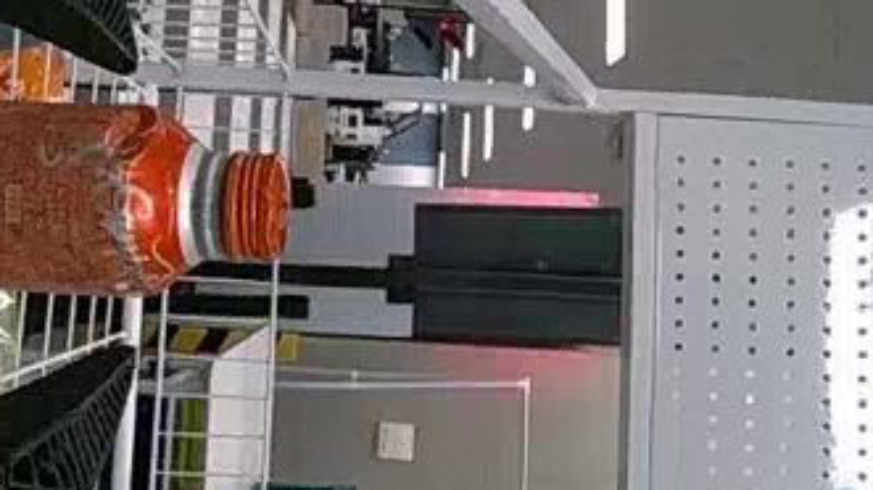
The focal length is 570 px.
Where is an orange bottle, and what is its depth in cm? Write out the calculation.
Location: (48, 196)
Edges: (82, 290), (88, 105)
Apparent span = sqrt((88 - 82)^2 + (290 - 105)^2) = 185 px
True span: about 6.0 cm
Distance from the camera = focal length * true span / apparent span = 570 * 6.0 / 185 = 18.5 cm
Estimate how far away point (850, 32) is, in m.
2.02
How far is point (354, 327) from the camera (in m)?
1.98
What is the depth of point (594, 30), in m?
4.33
